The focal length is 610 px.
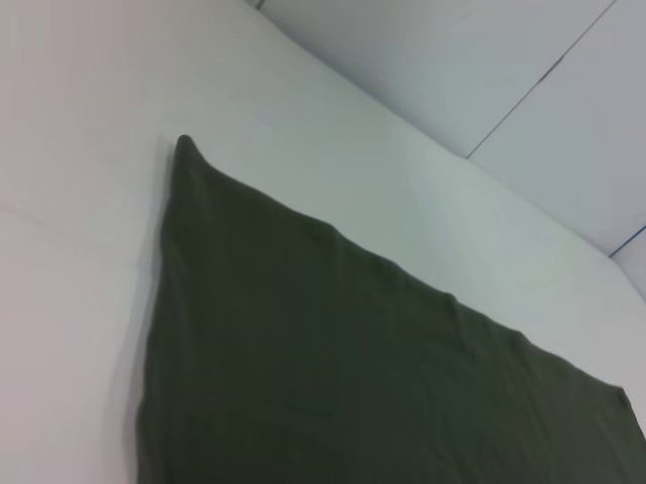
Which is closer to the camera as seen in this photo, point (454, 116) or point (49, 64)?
point (49, 64)

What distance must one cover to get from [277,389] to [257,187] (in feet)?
0.64

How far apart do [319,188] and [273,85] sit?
173mm

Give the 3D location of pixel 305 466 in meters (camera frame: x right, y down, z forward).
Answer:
(-0.005, 0.103, 0.289)

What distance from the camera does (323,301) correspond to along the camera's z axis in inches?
15.92

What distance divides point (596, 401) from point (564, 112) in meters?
0.50

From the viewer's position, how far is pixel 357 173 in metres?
0.63

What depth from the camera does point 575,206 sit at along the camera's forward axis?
1041 millimetres

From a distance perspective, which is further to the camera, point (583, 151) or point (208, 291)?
point (583, 151)

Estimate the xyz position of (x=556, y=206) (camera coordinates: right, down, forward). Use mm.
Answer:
(402, -67, 1037)

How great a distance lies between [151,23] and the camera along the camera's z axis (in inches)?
22.31

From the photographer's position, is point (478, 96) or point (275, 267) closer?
point (275, 267)

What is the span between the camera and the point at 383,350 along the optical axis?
0.41 metres

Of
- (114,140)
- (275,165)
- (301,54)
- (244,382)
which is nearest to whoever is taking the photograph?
(244,382)

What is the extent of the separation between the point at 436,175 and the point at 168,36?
0.39 metres

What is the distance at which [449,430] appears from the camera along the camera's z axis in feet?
1.29

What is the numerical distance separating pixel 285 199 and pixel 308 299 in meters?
0.12

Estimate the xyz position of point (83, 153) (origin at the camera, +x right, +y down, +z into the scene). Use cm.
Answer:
(-13.6, -5.4, 36.1)

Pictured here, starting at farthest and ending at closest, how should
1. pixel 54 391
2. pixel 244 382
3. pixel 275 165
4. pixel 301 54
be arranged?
pixel 301 54 > pixel 275 165 > pixel 244 382 > pixel 54 391

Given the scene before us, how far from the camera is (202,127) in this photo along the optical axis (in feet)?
1.58

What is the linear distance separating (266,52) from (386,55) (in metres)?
0.20

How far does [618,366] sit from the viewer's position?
2.342 feet

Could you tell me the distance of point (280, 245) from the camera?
420mm
